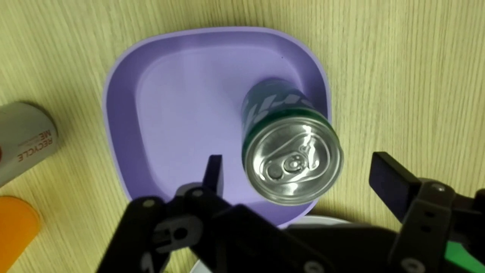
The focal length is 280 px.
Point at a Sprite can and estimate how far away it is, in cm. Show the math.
Pixel: (292, 149)
Opposite edges: (247, 178), (318, 112)
Apparent size = sqrt((318 - 247)**2 + (178 - 112)**2) = 97 px
Actual size ~ 5.3 cm
Distance from the camera = focal length * actual size / apparent size = 280 * 5.3 / 97 = 15.3 cm
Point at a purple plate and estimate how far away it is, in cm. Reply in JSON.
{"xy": [182, 77], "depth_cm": 24.1}
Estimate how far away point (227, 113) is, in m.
0.252
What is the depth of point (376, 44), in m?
0.232
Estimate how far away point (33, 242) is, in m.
0.308
